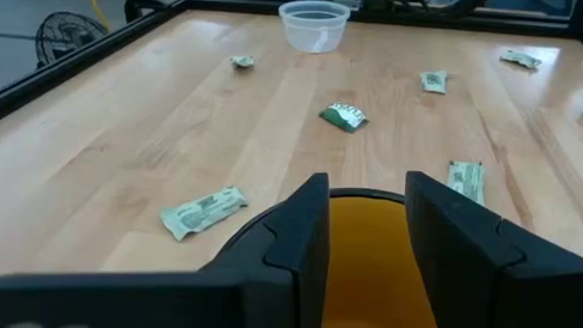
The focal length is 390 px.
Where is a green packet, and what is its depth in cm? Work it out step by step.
Position in the image: (341, 114)
Edge pixels: (328, 107), (361, 125)
Apparent span = √((361 - 328)² + (125 - 107)²) = 38 px
True span ≈ 4.1 cm
Depth = focal length · true span / apparent span = 390 · 4.1 / 38 = 42.1 cm
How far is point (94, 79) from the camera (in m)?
0.47
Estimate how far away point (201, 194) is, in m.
0.30
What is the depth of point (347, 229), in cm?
16.9
